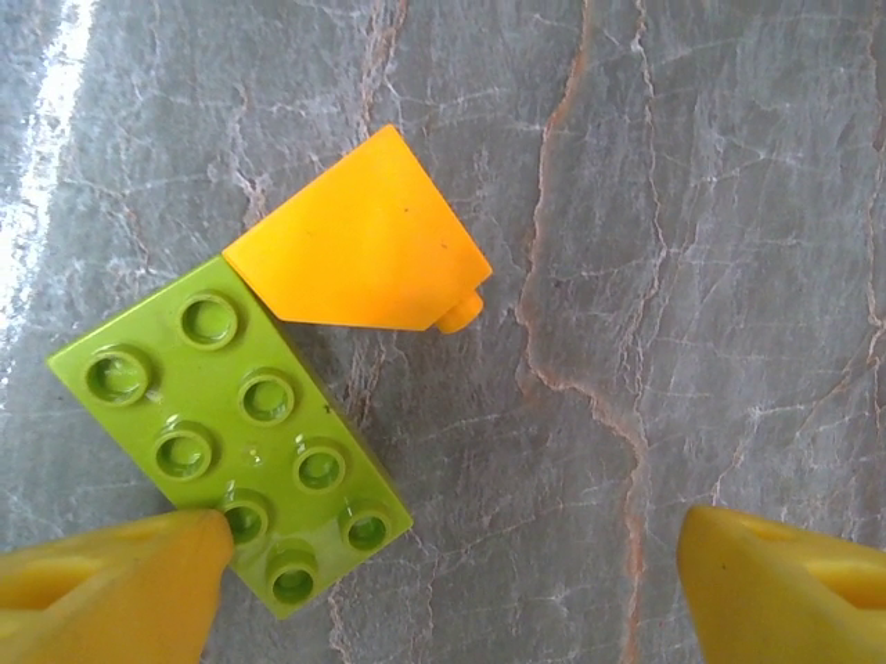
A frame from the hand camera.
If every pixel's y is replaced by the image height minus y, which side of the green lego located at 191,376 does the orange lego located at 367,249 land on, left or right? right
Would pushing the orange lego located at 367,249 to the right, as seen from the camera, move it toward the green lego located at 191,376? no
